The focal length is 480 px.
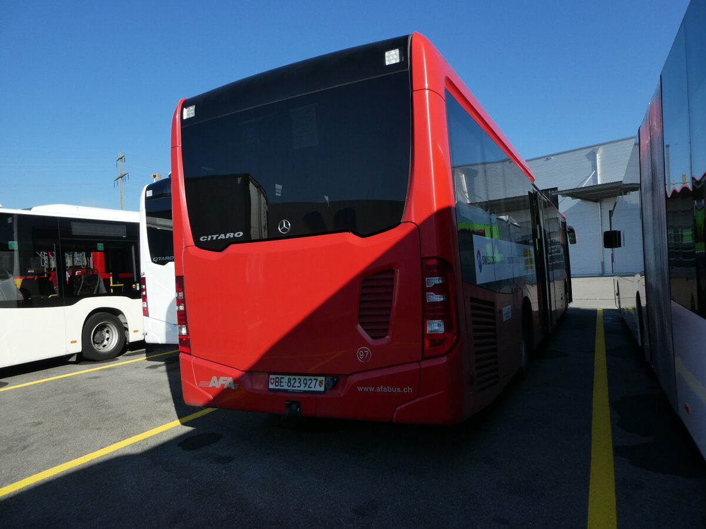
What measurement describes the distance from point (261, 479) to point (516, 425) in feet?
7.64

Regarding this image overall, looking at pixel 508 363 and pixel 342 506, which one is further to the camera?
pixel 508 363

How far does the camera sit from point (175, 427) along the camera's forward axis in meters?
4.73

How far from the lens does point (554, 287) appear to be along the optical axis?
9398mm

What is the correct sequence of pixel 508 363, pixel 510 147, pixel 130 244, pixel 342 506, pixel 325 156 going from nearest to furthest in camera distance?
pixel 342 506
pixel 325 156
pixel 508 363
pixel 510 147
pixel 130 244

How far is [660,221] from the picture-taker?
12.9ft

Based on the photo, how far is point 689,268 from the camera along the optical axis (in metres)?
2.95

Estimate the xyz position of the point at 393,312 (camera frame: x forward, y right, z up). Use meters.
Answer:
(3.30, 0.28, -0.33)

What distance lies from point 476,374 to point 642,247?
3.51 metres

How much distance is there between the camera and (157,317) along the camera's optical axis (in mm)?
8156

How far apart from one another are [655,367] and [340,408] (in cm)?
370

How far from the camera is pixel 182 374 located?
4.33 meters

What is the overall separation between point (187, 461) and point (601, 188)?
32.7m

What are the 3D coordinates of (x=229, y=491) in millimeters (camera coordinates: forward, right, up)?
(3256, -834, -1527)

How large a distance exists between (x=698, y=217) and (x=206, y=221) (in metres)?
3.47

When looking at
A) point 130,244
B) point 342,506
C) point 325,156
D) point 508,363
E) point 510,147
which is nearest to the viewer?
point 342,506

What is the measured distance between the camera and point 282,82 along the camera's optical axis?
151 inches

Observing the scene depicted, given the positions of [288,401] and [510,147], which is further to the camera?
[510,147]

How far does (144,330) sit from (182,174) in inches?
199

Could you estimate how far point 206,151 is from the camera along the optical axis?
164 inches

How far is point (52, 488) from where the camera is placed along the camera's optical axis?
346 centimetres

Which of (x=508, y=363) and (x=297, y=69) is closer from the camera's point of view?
(x=297, y=69)

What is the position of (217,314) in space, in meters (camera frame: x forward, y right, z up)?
(4.01, -1.12, -0.42)
